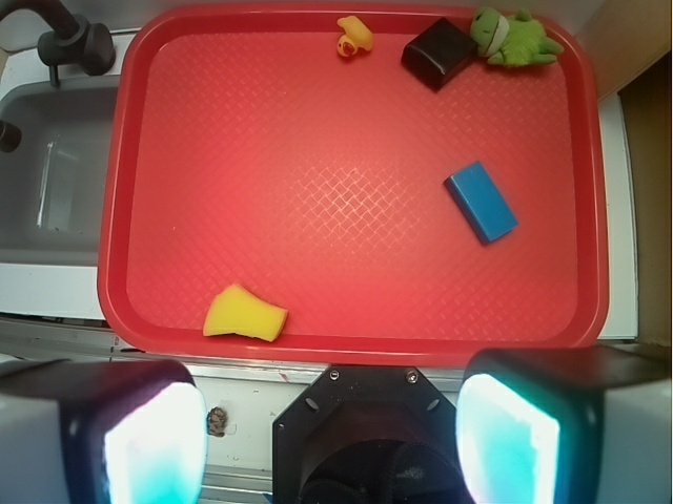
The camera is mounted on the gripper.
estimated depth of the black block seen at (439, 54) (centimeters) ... 27.6
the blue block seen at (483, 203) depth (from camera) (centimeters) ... 27.3
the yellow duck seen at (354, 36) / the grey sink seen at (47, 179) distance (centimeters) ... 31.3
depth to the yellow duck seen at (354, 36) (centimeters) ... 28.4
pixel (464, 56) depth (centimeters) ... 27.6
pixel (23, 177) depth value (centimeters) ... 31.7
